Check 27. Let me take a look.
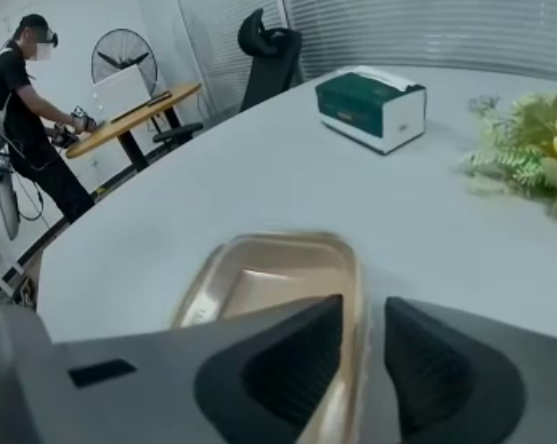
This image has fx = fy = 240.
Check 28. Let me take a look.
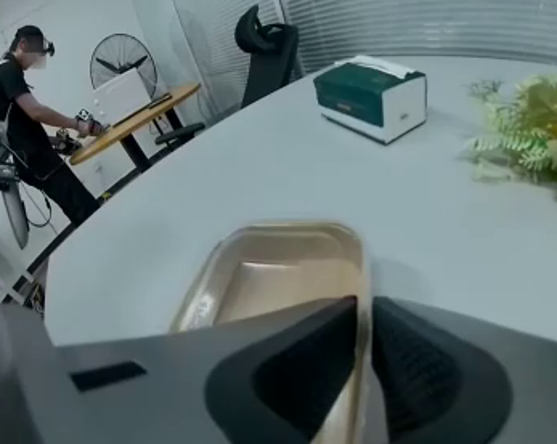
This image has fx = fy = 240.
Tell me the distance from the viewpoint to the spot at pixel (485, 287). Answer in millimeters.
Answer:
Seen from the camera, the spot at pixel (485, 287) lies at a depth of 121mm.
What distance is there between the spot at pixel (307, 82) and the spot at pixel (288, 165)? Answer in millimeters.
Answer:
Taking depth into account, the spot at pixel (307, 82) and the spot at pixel (288, 165) are 427mm apart.
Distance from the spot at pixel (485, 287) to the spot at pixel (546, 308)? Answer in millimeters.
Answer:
The spot at pixel (546, 308) and the spot at pixel (485, 287) sit about 44mm from each other.
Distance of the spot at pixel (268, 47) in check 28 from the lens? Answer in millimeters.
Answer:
From the look of it, the spot at pixel (268, 47) in check 28 is 706mm from the camera.
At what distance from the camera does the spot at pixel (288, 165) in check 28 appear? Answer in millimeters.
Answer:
Seen from the camera, the spot at pixel (288, 165) in check 28 lies at a depth of 323mm.
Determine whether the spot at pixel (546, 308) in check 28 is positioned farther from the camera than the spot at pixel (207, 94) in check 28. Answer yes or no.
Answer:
no
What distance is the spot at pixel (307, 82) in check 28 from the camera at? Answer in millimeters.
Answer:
The spot at pixel (307, 82) in check 28 is at a depth of 611mm.
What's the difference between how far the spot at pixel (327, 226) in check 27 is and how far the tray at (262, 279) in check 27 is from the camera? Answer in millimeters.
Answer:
Behind the tray at (262, 279) in check 27, at a greater camera distance, sits the spot at pixel (327, 226) in check 27, by 57mm.
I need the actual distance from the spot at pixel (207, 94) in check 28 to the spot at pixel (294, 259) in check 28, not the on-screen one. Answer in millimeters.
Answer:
The vector from the spot at pixel (207, 94) in check 28 to the spot at pixel (294, 259) in check 28 has a length of 1986mm.
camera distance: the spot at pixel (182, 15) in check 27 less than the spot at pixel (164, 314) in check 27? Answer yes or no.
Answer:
no
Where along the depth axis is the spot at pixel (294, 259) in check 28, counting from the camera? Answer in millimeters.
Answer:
The camera's distance to the spot at pixel (294, 259) in check 28 comes out to 185mm.
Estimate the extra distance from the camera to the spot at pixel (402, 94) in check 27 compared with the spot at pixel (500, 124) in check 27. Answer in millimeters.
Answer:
The spot at pixel (402, 94) in check 27 is farther from the camera than the spot at pixel (500, 124) in check 27 by 75mm.
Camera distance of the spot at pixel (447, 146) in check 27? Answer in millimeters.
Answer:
The distance between the lens and the spot at pixel (447, 146) in check 27 is 248mm.
